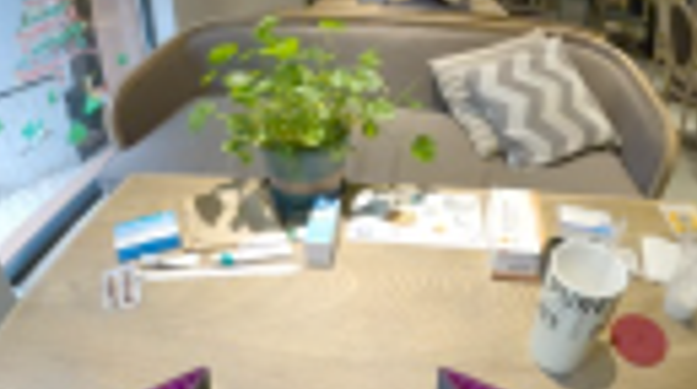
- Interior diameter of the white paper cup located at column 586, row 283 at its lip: 8 cm
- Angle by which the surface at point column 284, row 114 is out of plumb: 27 degrees
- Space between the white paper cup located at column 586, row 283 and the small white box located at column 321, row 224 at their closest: 28 cm
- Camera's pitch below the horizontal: 32 degrees
